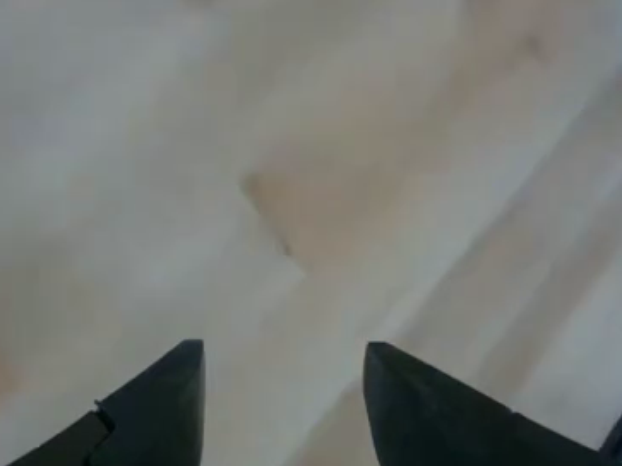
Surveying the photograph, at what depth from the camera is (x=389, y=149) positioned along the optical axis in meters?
0.224

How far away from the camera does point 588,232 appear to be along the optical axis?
0.941 ft

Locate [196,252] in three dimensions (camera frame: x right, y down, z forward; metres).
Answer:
(-0.039, 0.007, 0.183)

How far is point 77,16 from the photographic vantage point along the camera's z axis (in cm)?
16.3

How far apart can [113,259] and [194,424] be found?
0.309 ft

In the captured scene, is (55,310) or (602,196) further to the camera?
(602,196)

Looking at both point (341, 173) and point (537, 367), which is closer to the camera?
point (341, 173)

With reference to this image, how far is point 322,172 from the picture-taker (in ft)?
0.684

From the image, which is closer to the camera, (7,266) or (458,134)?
(7,266)

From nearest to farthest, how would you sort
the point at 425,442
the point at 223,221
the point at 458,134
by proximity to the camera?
the point at 425,442 < the point at 223,221 < the point at 458,134

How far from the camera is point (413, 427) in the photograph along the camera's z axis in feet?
0.274

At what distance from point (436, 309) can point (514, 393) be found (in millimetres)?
63

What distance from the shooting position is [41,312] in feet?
0.517

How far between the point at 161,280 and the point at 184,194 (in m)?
0.029

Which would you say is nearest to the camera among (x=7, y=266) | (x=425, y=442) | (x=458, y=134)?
(x=425, y=442)

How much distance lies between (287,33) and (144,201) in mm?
79

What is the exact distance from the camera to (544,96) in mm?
269

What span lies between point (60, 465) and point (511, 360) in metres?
0.238

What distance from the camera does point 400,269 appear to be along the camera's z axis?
0.228 m

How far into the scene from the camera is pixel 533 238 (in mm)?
267

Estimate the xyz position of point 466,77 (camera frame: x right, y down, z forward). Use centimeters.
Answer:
(6.3, -6.4, 24.5)

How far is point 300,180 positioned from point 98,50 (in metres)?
0.081

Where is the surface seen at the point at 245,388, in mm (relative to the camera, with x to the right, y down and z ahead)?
(-23, 55, 193)
